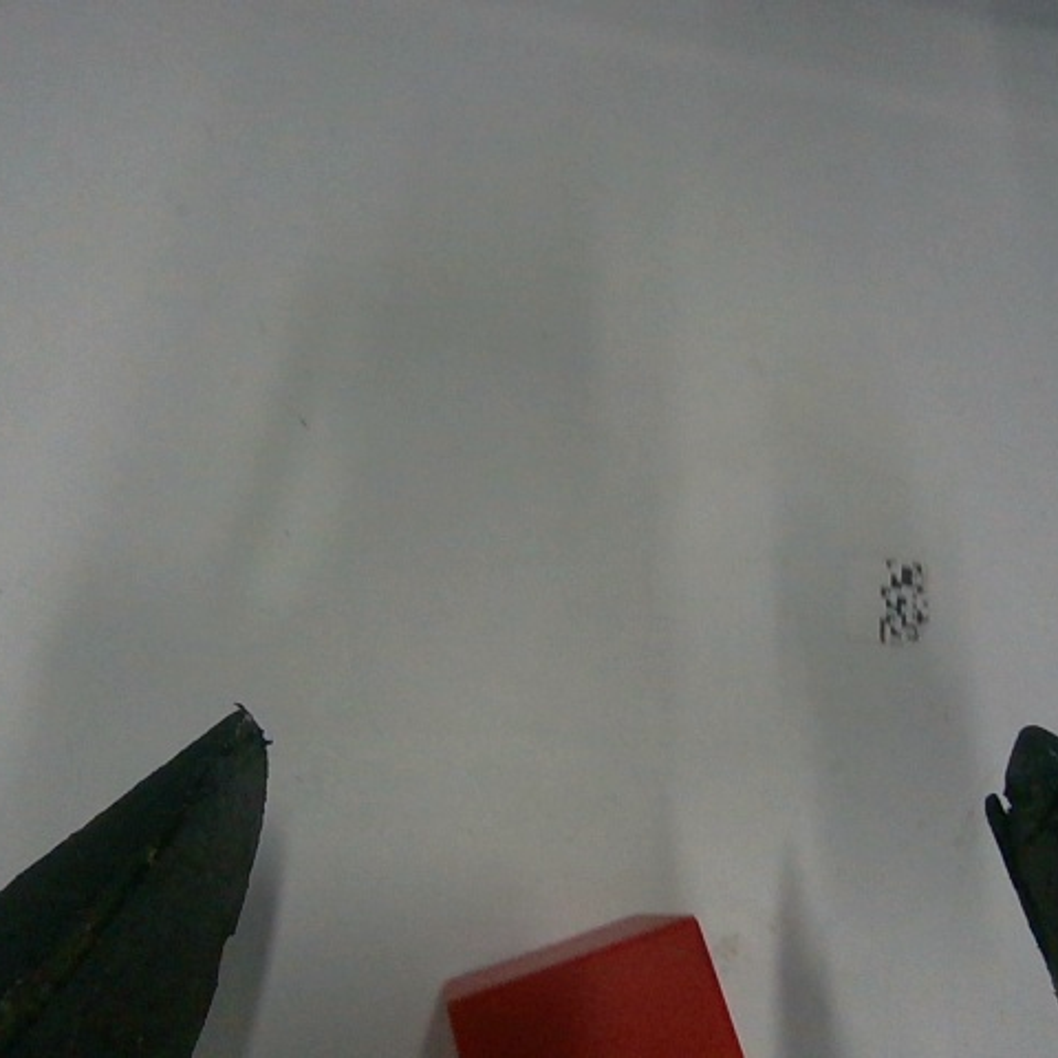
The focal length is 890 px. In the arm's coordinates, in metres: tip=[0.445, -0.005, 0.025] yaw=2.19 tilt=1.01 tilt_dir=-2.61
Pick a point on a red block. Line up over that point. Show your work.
Red block: pixel (596, 995)
Where the gripper would land: (560, 829)
Error right in the image ≈ 0.002 m
Error up in the image ≈ -0.026 m
Image right, in the arm's axes = (cos(yaw), sin(yaw)) = (cos(2.19), sin(2.19)) = (-0.580, 0.814)
Image up, in the arm's axes = (-sin(yaw), cos(yaw)) = (-0.814, -0.580)
Move = error right · image right + error up · image up = 0.002 · (-0.580, 0.814) + (-0.026) · (-0.814, -0.580) = (0.020, 0.017) m
Target = tip + move = (0.445, -0.005) + (0.020, 0.017) = (0.465, 0.012) m
Distance to move = √(0.020² + 0.017²) = 0.026 m
Lined up before the move (within 0.02 m)? 0.026 ≥ 0.02, so no
